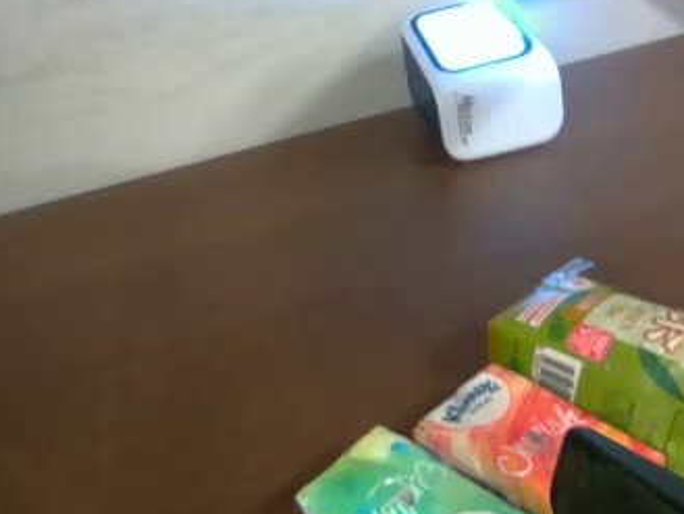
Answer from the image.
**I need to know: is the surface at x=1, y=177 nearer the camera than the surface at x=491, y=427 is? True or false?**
false

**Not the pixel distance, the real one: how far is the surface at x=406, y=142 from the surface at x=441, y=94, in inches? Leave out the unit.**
3.2

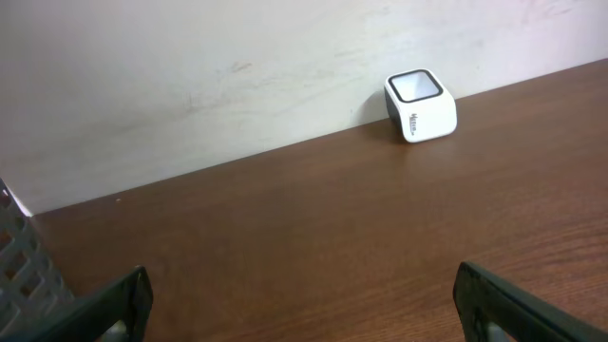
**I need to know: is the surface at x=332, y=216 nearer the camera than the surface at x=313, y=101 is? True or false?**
true

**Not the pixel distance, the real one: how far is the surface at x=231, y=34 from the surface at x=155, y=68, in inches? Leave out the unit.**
6.0

